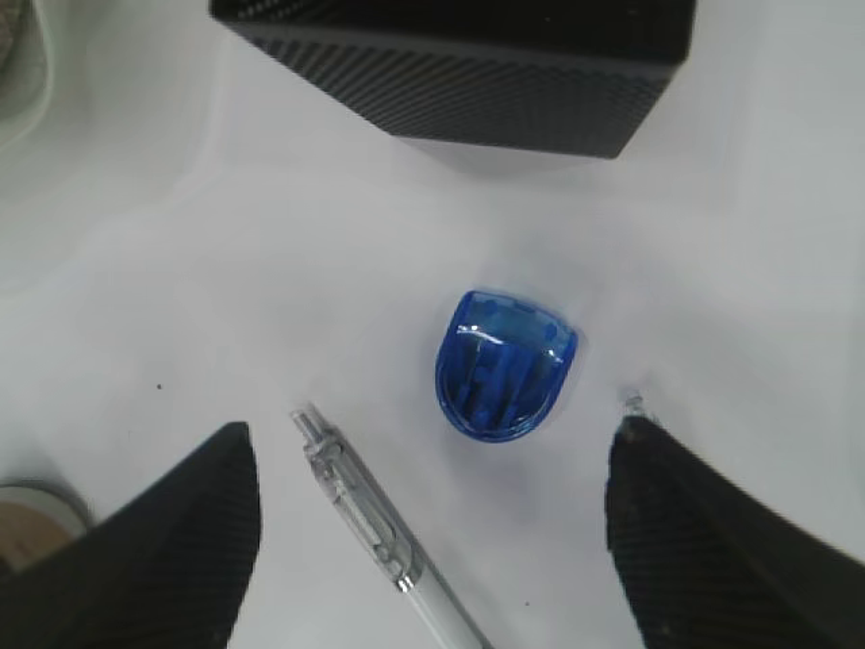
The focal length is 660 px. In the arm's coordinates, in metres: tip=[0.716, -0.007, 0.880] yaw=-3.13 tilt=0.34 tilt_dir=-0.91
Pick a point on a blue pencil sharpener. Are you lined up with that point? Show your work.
Blue pencil sharpener: at (506, 354)
Going straight down, the gripper lands at: (475, 350)
Offset right in the picture: about 0.009 m
Offset up in the picture: about -0.001 m
Picture right, in the arm's axes = (cos(yaw), sin(yaw)) = (cos(-3.13), sin(-3.13)) = (-1.000, -0.012)
Picture up, in the arm's axes = (-sin(yaw), cos(yaw)) = (0.012, -1.000)
Move = offset right * picture right + offset up * picture up = 0.009 * (-1.000, -0.012) + (-0.001) * (0.012, -1.000) = (-0.009, 0.001) m
Goal = tip + move = (0.716, -0.007) + (-0.009, 0.001) = (0.707, -0.006) m
Length of the move = sqrt((-0.009)^2 + 0.001^2) = 0.009 m
Lined up (within 0.02 m)? 0.009 < 0.02, so yes
